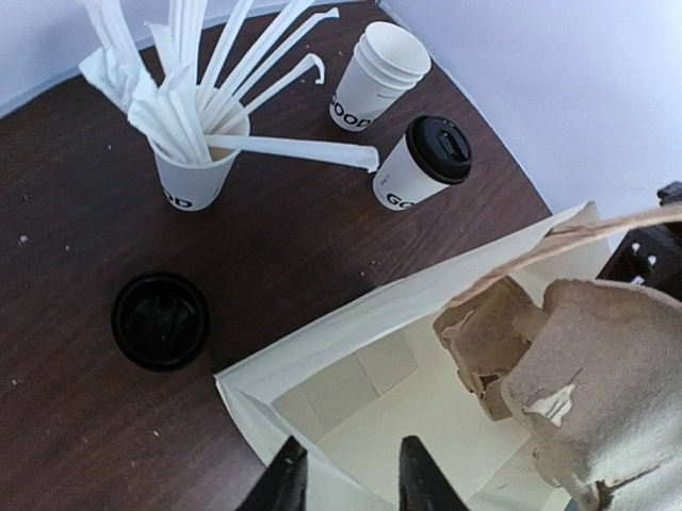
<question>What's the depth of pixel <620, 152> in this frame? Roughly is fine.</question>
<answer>About 532 mm.</answer>
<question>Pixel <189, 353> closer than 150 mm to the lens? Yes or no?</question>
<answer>No.</answer>
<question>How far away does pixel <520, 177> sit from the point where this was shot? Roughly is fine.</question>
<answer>About 637 mm.</answer>
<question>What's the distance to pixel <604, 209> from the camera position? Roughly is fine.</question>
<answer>About 620 mm.</answer>
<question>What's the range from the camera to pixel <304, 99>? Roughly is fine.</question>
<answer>About 459 mm.</answer>
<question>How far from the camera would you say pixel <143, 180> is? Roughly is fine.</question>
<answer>About 334 mm.</answer>
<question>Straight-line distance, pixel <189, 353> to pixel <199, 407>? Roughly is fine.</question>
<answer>About 59 mm.</answer>
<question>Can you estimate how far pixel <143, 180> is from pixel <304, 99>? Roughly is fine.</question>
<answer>About 245 mm.</answer>
